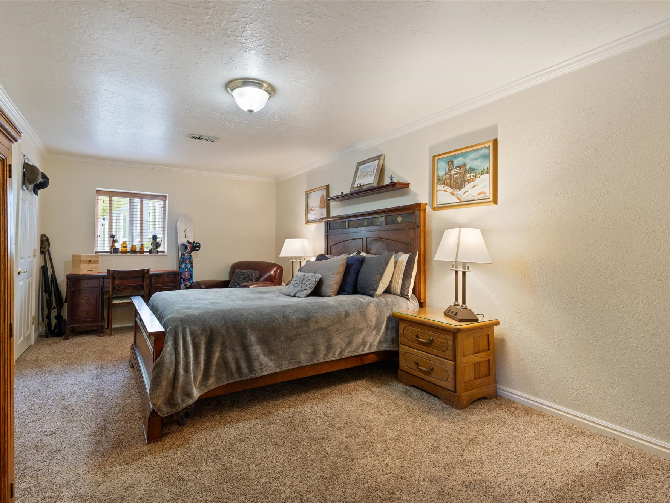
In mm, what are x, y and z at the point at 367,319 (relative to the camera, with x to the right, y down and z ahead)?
(265, 559, 3014)

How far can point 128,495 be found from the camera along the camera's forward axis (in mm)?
1628

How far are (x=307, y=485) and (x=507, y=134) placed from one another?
269cm

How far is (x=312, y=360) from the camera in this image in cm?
275

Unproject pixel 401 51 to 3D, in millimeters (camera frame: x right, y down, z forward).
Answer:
(411, -1248, 2297)

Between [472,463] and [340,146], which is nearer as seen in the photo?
[472,463]

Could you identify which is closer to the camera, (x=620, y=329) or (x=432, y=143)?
(x=620, y=329)

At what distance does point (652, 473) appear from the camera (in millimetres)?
1900

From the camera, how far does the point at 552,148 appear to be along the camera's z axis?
8.39 feet

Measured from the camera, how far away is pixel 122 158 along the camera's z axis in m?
4.89

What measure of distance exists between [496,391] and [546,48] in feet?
7.84

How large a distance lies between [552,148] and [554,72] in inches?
20.1

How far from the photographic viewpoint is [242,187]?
238 inches

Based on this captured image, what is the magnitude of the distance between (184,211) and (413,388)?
14.1ft

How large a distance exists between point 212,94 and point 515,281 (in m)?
2.77

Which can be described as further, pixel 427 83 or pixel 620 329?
pixel 427 83

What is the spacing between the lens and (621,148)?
225 cm

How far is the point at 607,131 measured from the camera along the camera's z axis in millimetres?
2300

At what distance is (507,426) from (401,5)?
2534mm

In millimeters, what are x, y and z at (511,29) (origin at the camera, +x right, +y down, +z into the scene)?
(992, -1252, 2089)

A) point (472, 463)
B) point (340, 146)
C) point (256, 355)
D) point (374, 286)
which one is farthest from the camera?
point (340, 146)

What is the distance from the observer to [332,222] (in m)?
4.61

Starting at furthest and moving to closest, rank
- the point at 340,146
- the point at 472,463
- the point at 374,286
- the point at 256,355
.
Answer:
the point at 340,146, the point at 374,286, the point at 256,355, the point at 472,463
